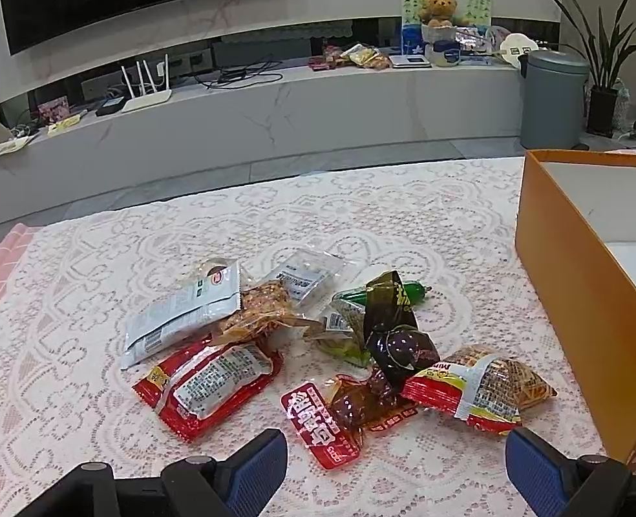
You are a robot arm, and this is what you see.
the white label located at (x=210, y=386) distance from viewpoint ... 13.9 in
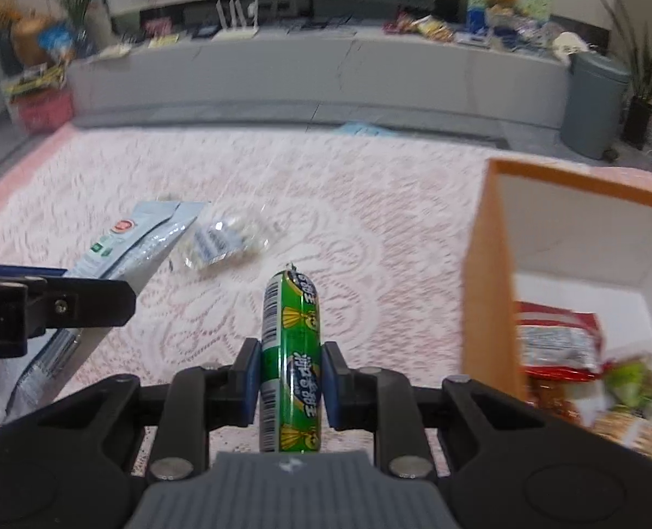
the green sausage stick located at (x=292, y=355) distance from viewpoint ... 5.0 in
